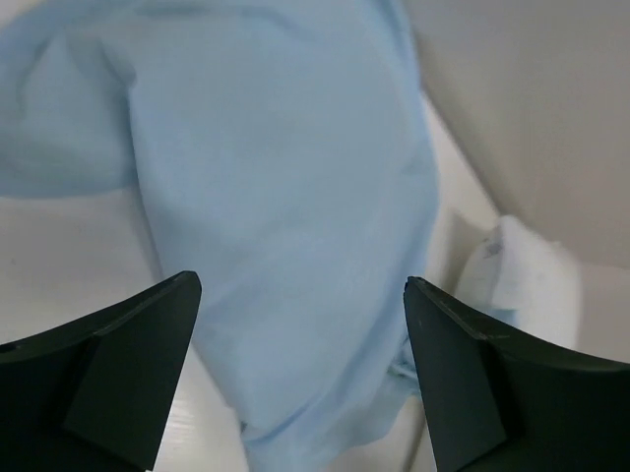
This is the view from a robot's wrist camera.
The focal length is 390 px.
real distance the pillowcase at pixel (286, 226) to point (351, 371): 22.3 cm
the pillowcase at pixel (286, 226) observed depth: 38.5 cm
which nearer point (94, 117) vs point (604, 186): Point (94, 117)
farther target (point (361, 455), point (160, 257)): Point (361, 455)
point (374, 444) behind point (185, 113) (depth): 25.7 cm
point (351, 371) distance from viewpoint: 49.3 cm
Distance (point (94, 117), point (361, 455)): 53.0 cm
